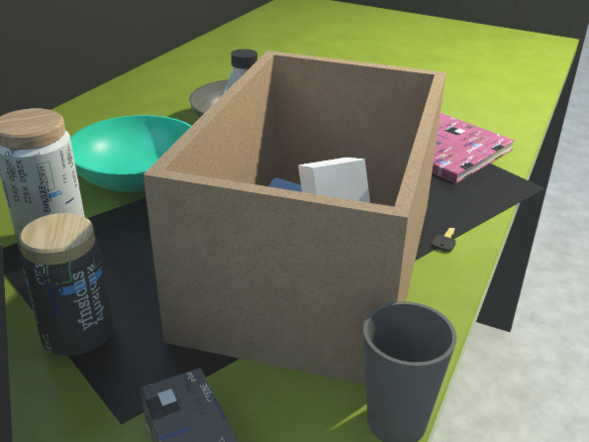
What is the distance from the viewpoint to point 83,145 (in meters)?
0.85

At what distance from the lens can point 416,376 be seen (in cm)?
45.3

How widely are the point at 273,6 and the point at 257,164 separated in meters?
0.88

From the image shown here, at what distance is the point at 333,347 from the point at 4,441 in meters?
0.24

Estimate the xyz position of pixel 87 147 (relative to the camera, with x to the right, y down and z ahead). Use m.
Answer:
(-0.261, -0.093, 0.855)

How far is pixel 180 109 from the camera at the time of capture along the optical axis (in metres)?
1.03

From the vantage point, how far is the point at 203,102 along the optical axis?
38.71 inches

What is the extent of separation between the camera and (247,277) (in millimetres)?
531

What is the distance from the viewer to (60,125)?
0.64 m

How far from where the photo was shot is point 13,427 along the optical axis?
1.710 ft

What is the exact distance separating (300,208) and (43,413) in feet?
0.86

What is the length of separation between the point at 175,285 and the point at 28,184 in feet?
0.64

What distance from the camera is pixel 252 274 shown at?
527 millimetres

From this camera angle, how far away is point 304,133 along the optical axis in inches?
30.59

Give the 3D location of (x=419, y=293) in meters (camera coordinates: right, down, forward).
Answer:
(0.125, 0.073, 0.661)

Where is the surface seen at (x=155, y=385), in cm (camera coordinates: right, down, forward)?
(-10.4, 12.3, 50.6)
